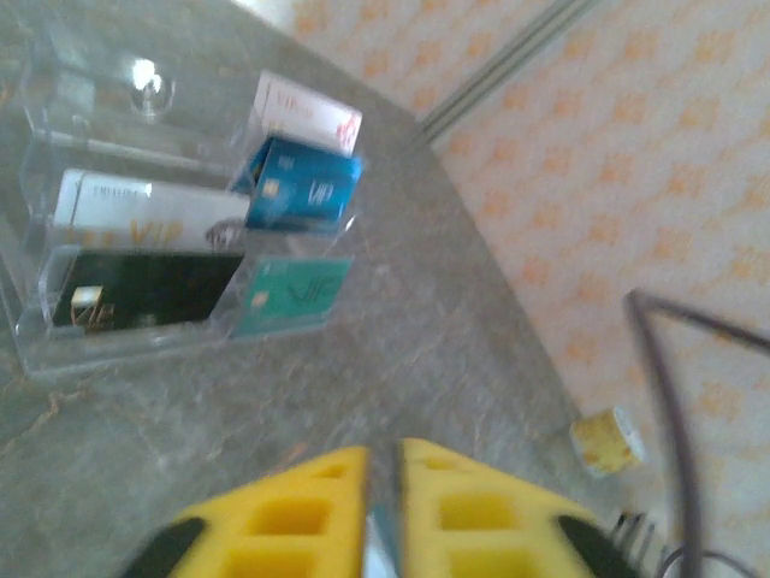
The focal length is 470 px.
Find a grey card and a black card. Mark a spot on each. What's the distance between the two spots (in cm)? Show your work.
Grey card: pixel (132, 207), depth ~ 20.4 cm
Black card: pixel (138, 289), depth ~ 22.0 cm
Offset in the image plane ~ 3.6 cm
Depth offset = 22.0 - 20.4 = 1.6 cm
Straight-line distance = sqrt(offset in the image plane**2 + depth offset**2) = sqrt(3.6**2 + 1.6**2) = 3.9 cm
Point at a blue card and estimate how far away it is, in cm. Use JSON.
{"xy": [301, 190], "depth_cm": 29.5}
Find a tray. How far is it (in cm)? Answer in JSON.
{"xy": [84, 114], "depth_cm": 20.2}
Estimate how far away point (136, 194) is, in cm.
20.3
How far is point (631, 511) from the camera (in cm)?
67.4
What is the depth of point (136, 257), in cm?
20.8
